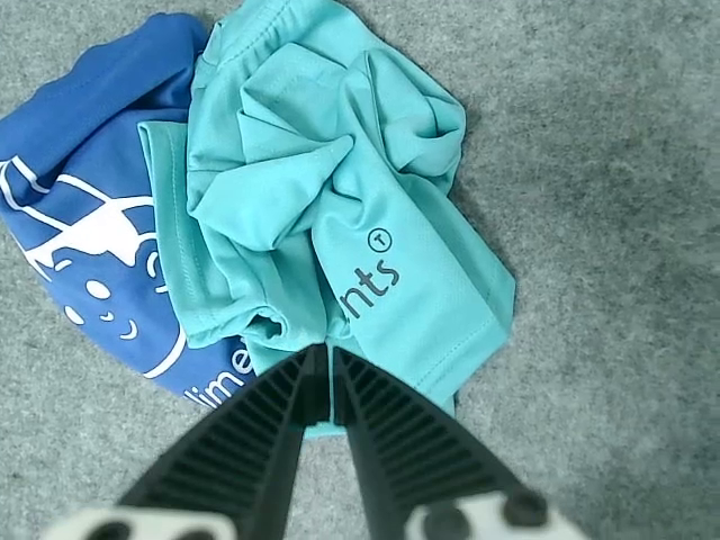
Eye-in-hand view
Operator: In this picture, how far from the camera is the point at 104,252?
Robot: ~23.1 cm
Operator: What's the range from the camera to the point at 53,143?
Robot: ~22.5 cm
Operator: In this image, is the crumpled teal shirt at 339,215 over 10 cm away from the camera?
Robot: yep
Operator: distance from camera to the blue shirt at 91,236?
Robot: ~22.8 cm
Operator: Which has more distance from the camera: the point at 273,320 or the point at 518,167?
Robot: the point at 518,167
Operator: distance from the crumpled teal shirt at 339,215 to the blue shirt at 91,236?
Robot: ~11.1 cm
Operator: What depth would a depth sensor at the camera report for the point at 413,146?
Robot: ~22.2 cm
Operator: Tell me how far into the scene the point at 489,174 sits, measured from the camera.
Robot: ~25.7 cm
